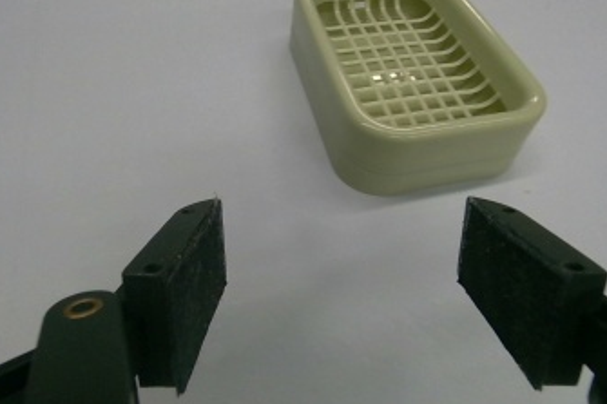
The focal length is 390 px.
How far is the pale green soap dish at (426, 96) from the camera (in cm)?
16.6
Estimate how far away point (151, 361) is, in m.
0.069
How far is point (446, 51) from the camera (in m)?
0.194
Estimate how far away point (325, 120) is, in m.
0.172
